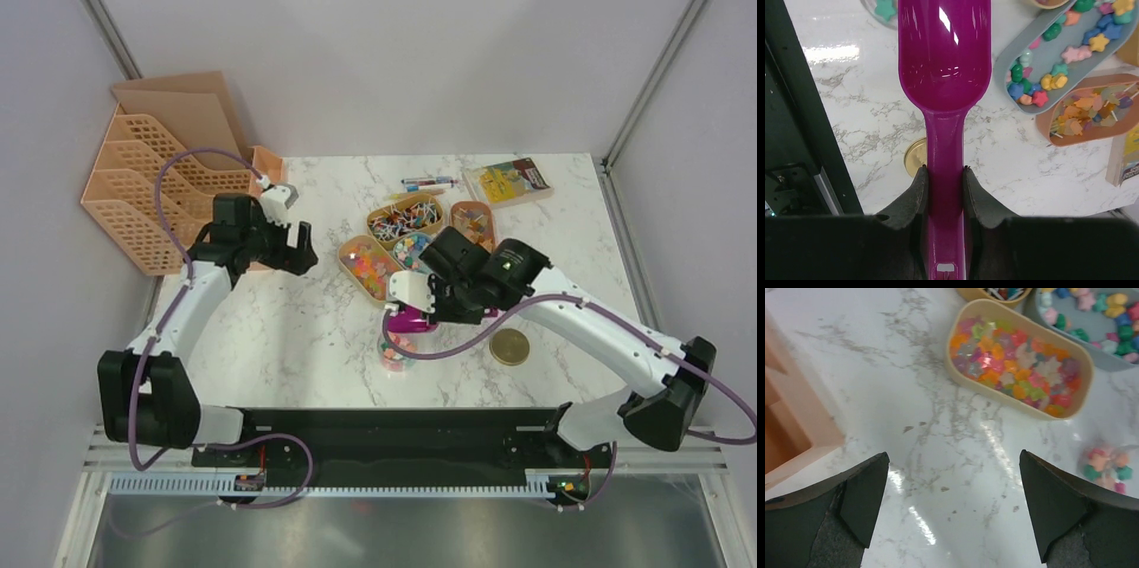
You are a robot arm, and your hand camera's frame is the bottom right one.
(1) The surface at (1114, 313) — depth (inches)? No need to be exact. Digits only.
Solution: 13
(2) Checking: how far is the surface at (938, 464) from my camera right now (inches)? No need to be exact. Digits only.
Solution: 12
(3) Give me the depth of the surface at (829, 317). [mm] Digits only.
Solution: 279
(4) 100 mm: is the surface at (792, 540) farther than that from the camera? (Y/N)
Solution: N.
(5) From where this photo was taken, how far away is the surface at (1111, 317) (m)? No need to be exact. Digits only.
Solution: 0.34
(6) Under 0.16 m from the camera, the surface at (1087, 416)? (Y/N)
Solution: N.
